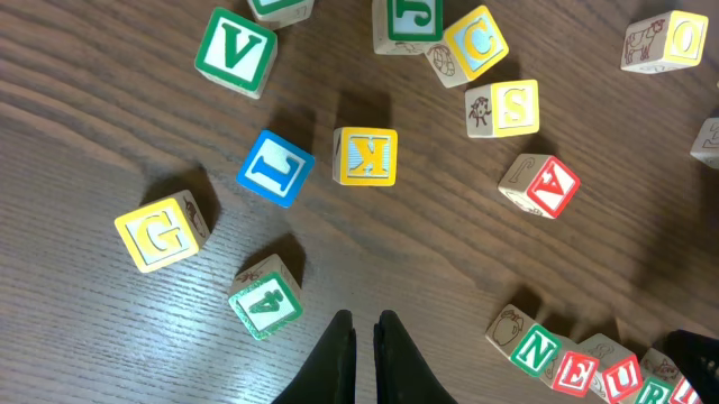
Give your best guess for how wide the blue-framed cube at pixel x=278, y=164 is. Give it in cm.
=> 3.0 centimeters
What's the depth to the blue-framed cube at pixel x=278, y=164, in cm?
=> 18.2 centimeters
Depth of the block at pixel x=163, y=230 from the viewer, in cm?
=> 17.5 centimeters
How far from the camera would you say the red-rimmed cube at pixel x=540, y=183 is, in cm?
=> 21.7 centimeters
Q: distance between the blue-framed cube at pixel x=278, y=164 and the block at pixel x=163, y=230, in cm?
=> 6.3 centimeters
